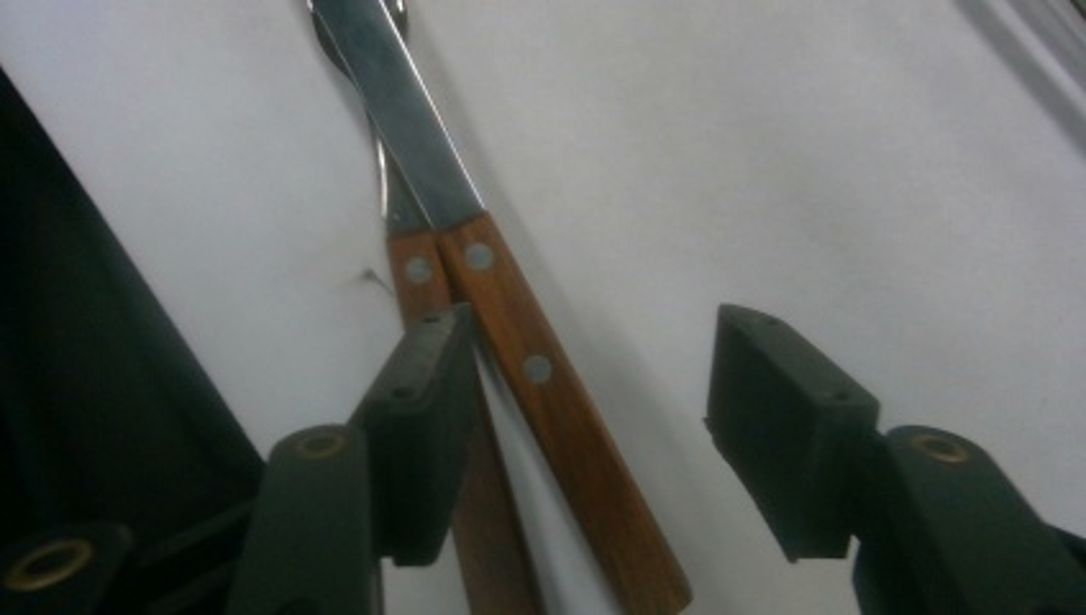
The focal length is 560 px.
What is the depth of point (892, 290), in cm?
14.1
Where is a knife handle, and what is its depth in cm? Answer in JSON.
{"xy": [608, 506], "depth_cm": 11.8}
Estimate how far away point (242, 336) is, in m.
0.136
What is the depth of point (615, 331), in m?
0.138
